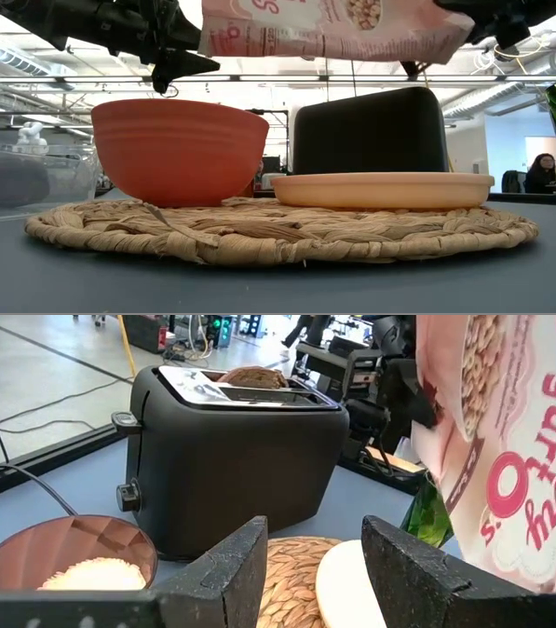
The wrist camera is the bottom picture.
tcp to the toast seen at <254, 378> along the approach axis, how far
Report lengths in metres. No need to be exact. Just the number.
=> 0.27
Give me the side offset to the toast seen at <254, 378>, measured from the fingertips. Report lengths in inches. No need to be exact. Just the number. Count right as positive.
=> -2
